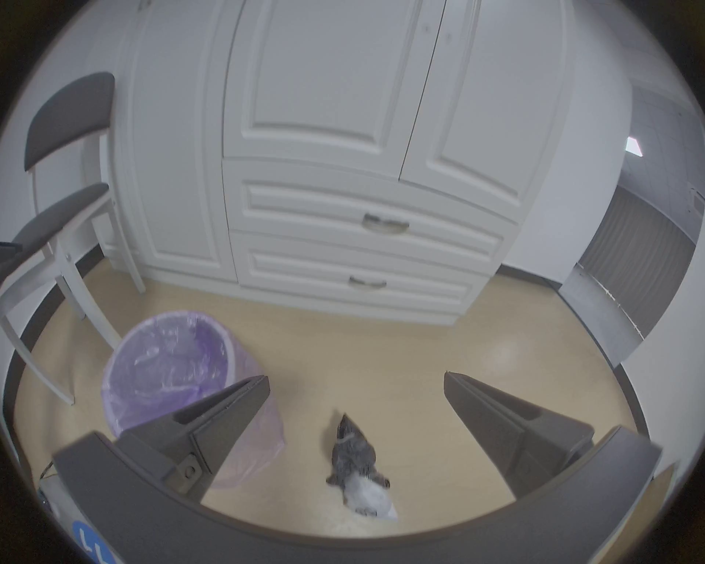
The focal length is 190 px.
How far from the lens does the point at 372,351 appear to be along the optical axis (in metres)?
0.563

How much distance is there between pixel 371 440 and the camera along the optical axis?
0.362 meters

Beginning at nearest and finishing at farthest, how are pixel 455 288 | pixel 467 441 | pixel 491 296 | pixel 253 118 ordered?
pixel 253 118, pixel 467 441, pixel 455 288, pixel 491 296

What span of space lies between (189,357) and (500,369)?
930 millimetres

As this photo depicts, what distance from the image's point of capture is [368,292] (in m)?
0.579

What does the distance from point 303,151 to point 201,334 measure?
15.68 inches

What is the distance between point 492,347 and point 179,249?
120.1 centimetres

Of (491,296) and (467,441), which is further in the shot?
(491,296)

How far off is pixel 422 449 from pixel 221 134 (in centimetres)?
85.5

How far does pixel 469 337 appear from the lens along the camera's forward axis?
673 millimetres

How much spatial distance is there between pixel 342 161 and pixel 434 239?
292 mm

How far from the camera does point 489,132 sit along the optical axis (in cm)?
29.2

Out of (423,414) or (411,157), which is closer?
(411,157)

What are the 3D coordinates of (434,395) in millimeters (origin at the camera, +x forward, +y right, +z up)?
(474, 238, -324)

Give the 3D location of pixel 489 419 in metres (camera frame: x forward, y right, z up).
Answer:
(0.051, 0.051, -0.050)

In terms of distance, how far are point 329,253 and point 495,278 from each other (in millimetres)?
1248

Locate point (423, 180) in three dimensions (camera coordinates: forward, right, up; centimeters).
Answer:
(37.3, 15.6, 22.5)

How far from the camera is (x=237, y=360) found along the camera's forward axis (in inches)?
9.15

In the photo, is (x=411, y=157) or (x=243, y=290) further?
(x=243, y=290)

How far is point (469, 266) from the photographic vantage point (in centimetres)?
51.2

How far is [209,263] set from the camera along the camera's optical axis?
0.506 metres

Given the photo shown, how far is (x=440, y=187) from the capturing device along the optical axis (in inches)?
15.00

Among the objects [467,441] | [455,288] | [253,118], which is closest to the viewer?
[253,118]
